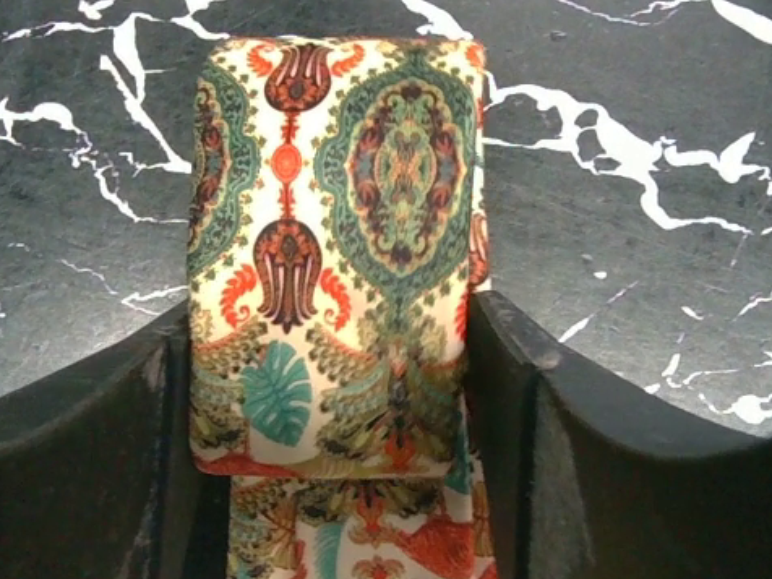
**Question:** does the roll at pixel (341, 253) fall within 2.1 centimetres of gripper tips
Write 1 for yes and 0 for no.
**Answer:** 0

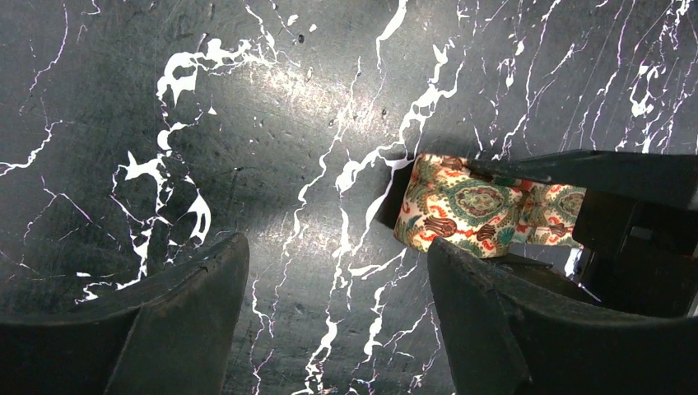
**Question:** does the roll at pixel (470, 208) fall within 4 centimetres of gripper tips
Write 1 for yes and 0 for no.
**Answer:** 0

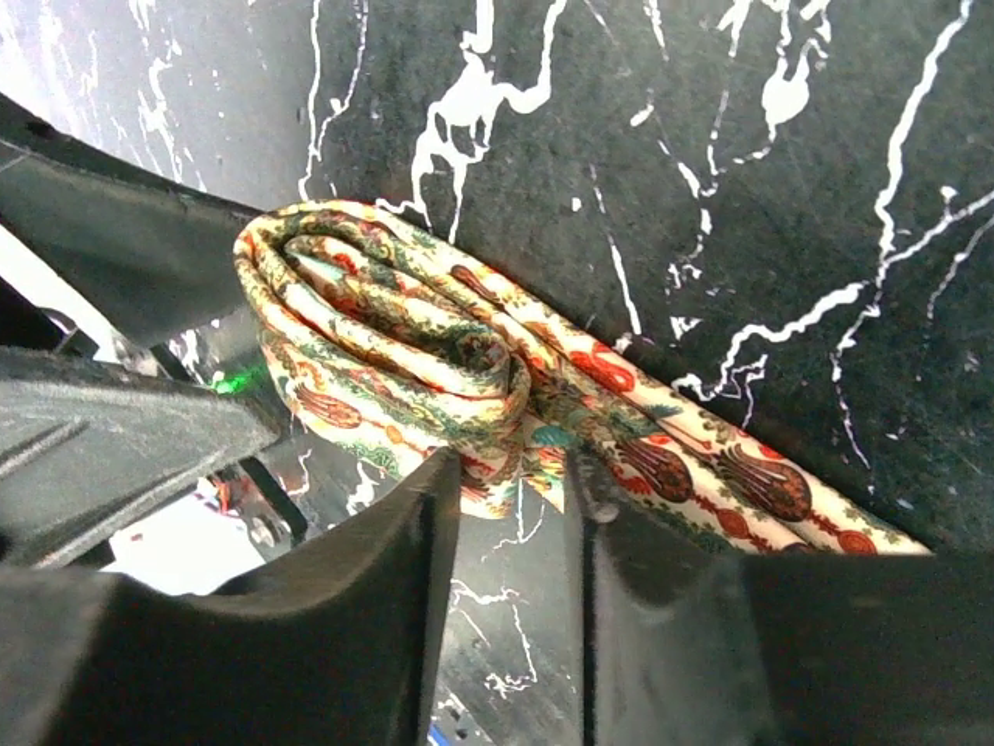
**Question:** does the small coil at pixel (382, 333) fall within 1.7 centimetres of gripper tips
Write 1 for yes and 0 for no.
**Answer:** 0

